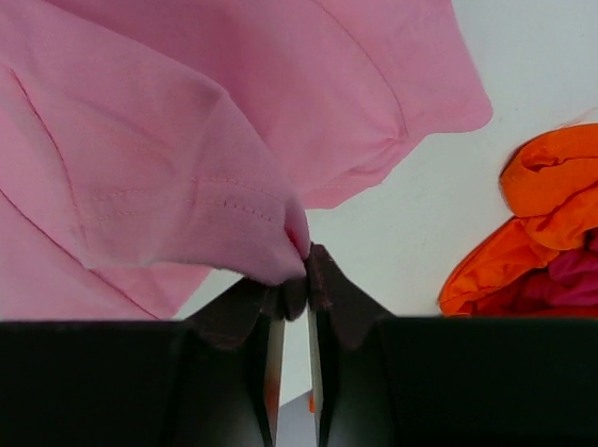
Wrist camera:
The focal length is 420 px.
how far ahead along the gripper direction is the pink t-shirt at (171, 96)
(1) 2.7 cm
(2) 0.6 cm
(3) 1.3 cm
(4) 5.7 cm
(4) 5.7 cm
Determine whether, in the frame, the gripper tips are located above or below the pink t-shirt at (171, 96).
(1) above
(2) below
(2) below
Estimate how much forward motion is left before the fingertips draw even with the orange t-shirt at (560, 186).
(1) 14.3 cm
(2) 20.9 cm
(1) 14.3 cm
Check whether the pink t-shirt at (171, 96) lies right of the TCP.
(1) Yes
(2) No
(2) No
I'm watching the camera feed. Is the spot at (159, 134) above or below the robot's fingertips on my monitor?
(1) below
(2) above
(2) above
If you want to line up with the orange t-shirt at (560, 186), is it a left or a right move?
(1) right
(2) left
(1) right
